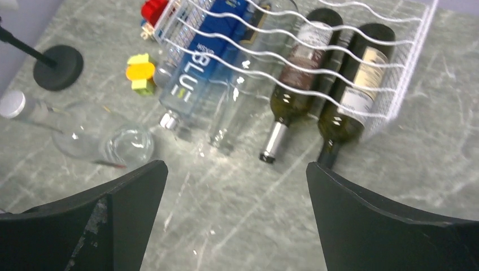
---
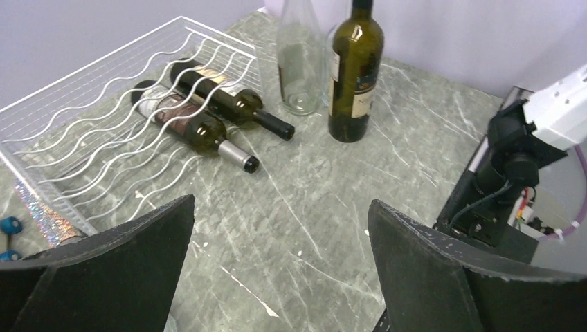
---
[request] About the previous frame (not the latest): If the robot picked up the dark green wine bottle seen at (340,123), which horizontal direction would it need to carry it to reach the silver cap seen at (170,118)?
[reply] Left.
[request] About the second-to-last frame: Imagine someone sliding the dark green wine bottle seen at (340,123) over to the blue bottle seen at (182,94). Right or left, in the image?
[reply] Left.
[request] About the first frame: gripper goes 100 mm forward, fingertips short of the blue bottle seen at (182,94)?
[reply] Yes.
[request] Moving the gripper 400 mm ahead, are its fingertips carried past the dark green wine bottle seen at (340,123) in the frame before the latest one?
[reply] Yes.
